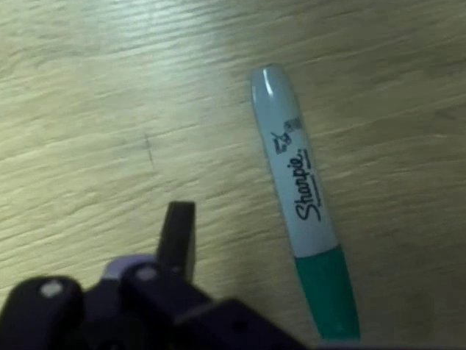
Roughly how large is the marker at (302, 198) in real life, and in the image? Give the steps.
Actual span: about 13.1 cm
Edge pixels: (266, 66), (341, 338)
Span in the image = sqrt((341 - 266)^2 + (338 - 66)^2) = 282 px
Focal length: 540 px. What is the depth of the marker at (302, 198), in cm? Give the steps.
Distance from the camera = focal length * actual span / span in the image = 540 * 13.1 / 282 = 25.1 cm
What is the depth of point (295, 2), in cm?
24.7
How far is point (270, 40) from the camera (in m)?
0.250
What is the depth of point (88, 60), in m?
0.253
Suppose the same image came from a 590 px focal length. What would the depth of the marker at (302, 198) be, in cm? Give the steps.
Distance from the camera = focal length * actual span / span in the image = 590 * 13.1 / 282 = 27.4 cm
